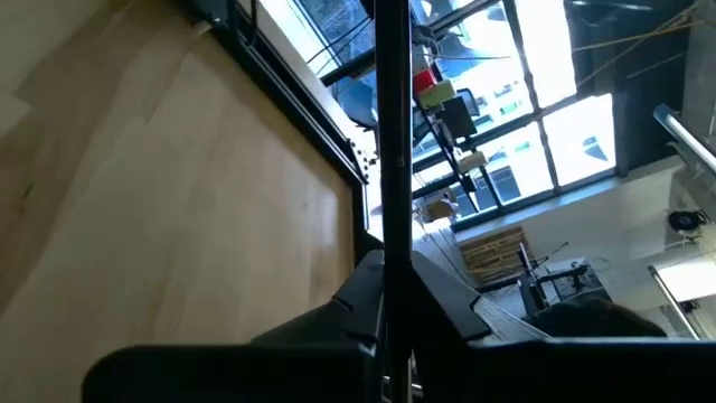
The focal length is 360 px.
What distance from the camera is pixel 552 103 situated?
12.772 feet

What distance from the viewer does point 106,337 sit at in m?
0.198

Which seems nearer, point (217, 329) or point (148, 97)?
point (217, 329)

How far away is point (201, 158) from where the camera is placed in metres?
0.314

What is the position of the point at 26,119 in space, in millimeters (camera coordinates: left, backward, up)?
(191, -202, 46)

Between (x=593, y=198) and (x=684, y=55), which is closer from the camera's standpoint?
(x=684, y=55)

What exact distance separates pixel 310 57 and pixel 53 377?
3115mm

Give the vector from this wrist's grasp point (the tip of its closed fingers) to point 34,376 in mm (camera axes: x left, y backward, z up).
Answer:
(163, -56, -62)

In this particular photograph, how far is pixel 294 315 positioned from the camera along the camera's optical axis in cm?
34.8

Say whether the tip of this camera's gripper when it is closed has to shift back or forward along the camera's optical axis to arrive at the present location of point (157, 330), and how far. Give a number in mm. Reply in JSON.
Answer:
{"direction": "forward", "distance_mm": 115}

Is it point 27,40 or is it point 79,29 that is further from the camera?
point 79,29

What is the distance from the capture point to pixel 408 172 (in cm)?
8.5

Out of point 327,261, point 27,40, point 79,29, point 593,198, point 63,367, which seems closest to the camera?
point 63,367

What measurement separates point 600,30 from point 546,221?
2.444 meters

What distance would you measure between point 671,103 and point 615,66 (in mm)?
811

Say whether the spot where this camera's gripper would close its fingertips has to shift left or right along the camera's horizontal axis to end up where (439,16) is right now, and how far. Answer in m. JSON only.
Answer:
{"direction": "right", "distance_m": 0.671}

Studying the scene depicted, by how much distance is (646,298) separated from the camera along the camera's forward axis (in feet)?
15.137

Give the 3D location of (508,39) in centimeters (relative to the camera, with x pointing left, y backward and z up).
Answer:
(-137.0, -344.4, 154.3)

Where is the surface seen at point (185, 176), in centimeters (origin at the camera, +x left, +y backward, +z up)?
(14.5, -29.0, 2.0)

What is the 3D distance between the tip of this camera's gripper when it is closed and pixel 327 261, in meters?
0.339

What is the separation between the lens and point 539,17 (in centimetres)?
328.5

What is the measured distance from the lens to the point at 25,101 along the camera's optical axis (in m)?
0.205

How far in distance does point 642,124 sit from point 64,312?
16.172 feet

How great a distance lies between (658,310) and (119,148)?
5.965 meters

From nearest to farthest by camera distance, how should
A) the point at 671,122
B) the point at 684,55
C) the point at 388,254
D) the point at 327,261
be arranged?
the point at 388,254, the point at 327,261, the point at 671,122, the point at 684,55

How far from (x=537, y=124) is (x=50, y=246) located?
14.878 feet

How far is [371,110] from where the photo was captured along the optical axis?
342.0 centimetres
